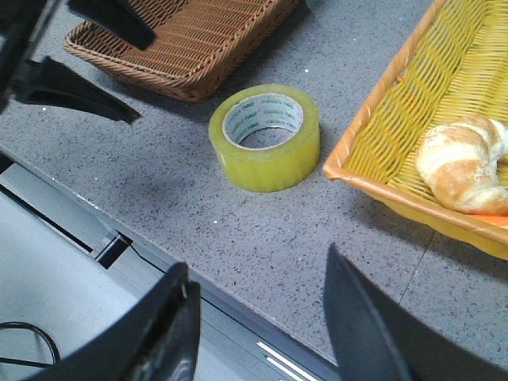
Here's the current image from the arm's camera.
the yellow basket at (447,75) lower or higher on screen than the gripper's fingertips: Higher.
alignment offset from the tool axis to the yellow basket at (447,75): 20.5 centimeters right, 2.9 centimeters up.
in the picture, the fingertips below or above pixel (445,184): Below.
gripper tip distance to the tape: 25.4 centimeters.
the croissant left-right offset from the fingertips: 15.8 centimeters right.
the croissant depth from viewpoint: 30.8 centimeters.
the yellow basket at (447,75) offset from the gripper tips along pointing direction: 34.2 centimeters.
